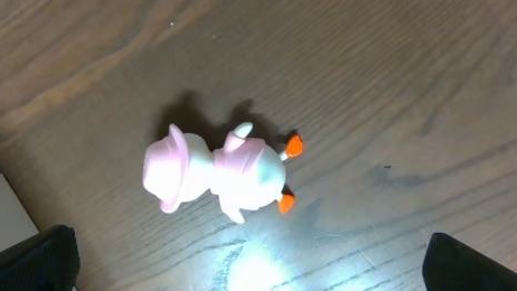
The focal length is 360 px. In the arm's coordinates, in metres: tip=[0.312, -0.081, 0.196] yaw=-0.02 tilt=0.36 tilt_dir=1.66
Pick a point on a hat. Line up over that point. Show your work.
Hat: pixel (167, 153)
Where the gripper would land: (255, 157)
Offset right in the picture ≈ -0.062 m
Offset up in the picture ≈ 0.003 m
Picture right, in the arm's axes = (cos(yaw), sin(yaw)) = (cos(-0.02), sin(-0.02)) = (1.000, -0.020)
Picture up, in the arm's axes = (-sin(yaw), cos(yaw)) = (0.020, 1.000)
Move = offset right × picture right + offset up × picture up = -0.062 × (1.000, -0.020) + 0.003 × (0.020, 1.000) = (-0.062, 0.004) m
Goal = tip + move = (0.312, -0.081) + (-0.062, 0.004) = (0.250, -0.077) m
Distance to move = √((-0.062)² + 0.004²) = 0.062 m
Lined up before the move (within 0.02 m)? 0.062 ≥ 0.02, so no
